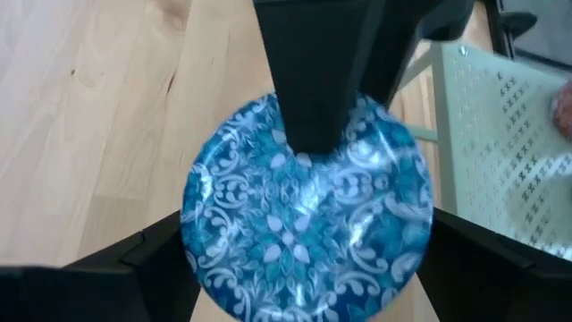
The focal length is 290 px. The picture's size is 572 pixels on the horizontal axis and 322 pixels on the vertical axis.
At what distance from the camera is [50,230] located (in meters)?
0.24

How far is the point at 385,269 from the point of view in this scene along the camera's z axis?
6.7 centimetres

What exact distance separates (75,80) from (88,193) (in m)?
0.11

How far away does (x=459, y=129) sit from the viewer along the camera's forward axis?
0.22 meters

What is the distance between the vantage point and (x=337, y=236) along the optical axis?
70 millimetres

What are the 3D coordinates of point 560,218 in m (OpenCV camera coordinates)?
(0.222, 0.048, 0.231)

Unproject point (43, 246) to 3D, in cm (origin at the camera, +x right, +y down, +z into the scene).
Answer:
(-19.5, 7.0, 23.2)

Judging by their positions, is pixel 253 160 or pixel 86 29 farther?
pixel 86 29

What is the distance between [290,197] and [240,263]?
2.0 cm

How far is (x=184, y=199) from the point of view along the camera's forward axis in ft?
0.25

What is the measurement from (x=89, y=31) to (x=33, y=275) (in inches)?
13.21

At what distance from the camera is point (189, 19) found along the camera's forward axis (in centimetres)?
32.9

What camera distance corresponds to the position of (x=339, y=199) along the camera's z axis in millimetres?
72

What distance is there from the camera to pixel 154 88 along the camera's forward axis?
295mm

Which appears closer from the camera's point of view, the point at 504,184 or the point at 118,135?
the point at 504,184

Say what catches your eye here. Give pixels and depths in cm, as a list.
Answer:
- blue patterned candle stick holder (307, 223): 7.1 cm

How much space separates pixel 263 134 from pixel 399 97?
363mm
